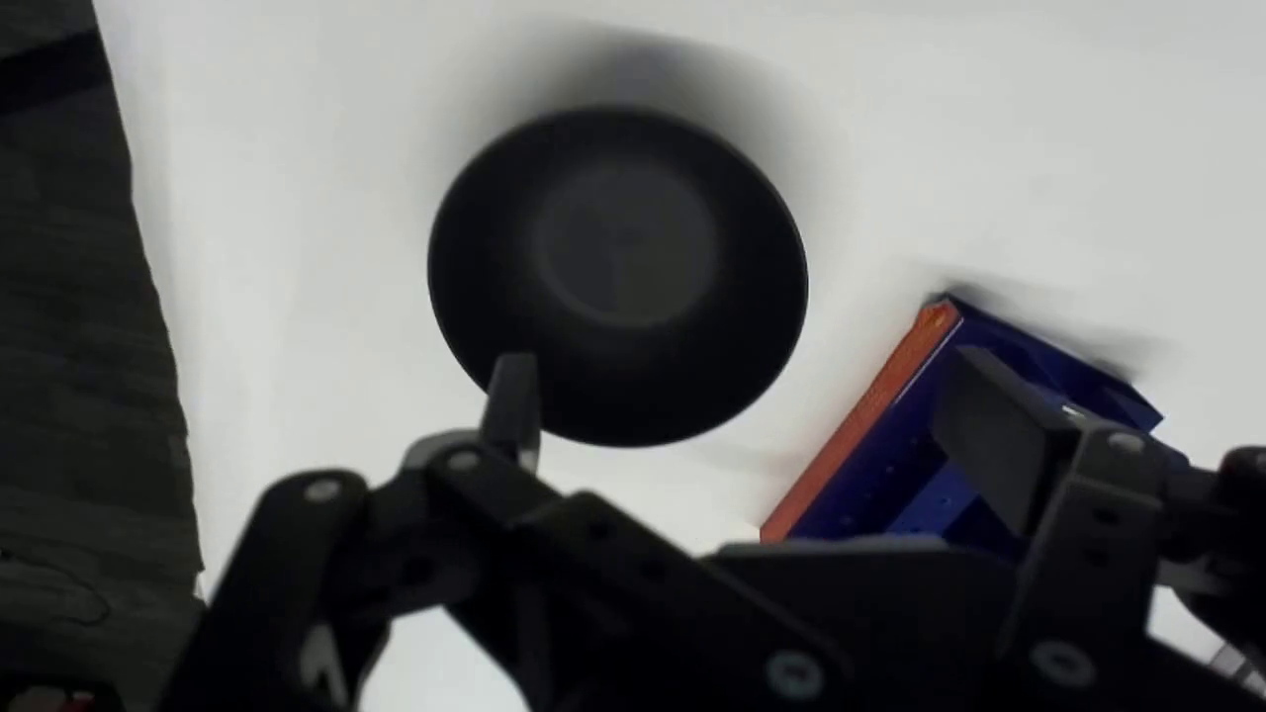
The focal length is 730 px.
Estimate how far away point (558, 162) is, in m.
0.361
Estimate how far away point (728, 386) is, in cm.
37.6
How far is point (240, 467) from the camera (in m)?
0.496
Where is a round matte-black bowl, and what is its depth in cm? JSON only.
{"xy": [622, 248], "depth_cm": 39.0}
